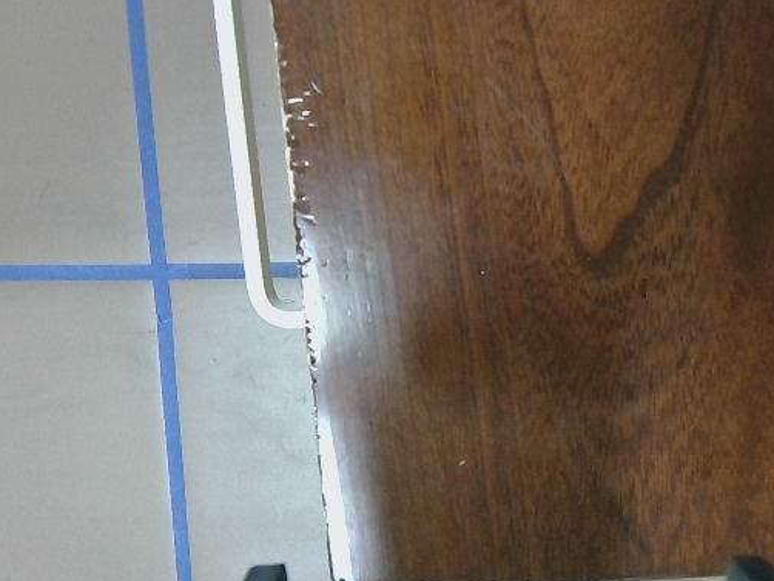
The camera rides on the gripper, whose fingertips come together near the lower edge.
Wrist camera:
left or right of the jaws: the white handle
left
